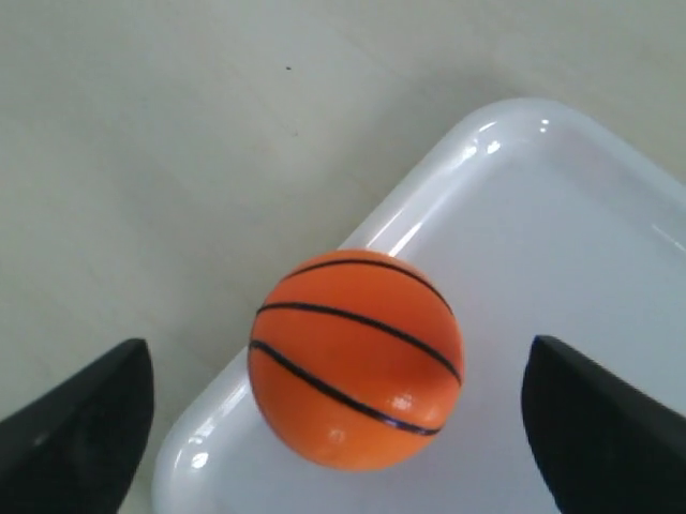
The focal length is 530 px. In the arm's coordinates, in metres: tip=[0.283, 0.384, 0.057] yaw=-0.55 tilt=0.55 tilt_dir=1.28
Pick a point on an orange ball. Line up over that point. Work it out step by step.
Orange ball: pixel (356, 359)
Spot straight below the gripper: (340, 374)
Error right in the image ≈ 0.004 m
Error up in the image ≈ 0.003 m
Image right, in the arm's axes = (cos(yaw), sin(yaw)) = (cos(-0.55), sin(-0.55)) = (0.853, -0.523)
Image up, in the arm's axes = (-sin(yaw), cos(yaw)) = (0.523, 0.853)
Move = error right * image right + error up * image up = 0.004 * (0.853, -0.523) + 0.003 * (0.523, 0.853) = (0.005, 0.000) m
New position = tip + move = (0.283, 0.384) + (0.005, 0.000) = (0.288, 0.384) m
Distance to move = sqrt(0.005^2 + 0.000^2) = 0.005 m
Lined up before moving (within 0.02 m)? 0.005 < 0.02, so yes
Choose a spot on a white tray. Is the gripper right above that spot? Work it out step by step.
White tray: pixel (557, 237)
Spot straight below the gripper: (340, 374)
Error right in the image ≈ 0.067 m
Error up in the image ≈ 0.045 m
Image right, in the arm's axes = (cos(yaw), sin(yaw)) = (cos(-0.55), sin(-0.55)) = (0.853, -0.523)
Image up, in the arm's axes = (-sin(yaw), cos(yaw)) = (0.523, 0.853)
Move = error right * image right + error up * image up = 0.067 * (0.853, -0.523) + 0.045 * (0.523, 0.853) = (0.081, 0.003) m
New position = tip + move = (0.283, 0.384) + (0.081, 0.003) = (0.364, 0.387) m
Distance to move = sqrt(0.081^2 + 0.003^2) = 0.081 m
Lined up (within 0.02 m)? 0.081 >= 0.02, so no
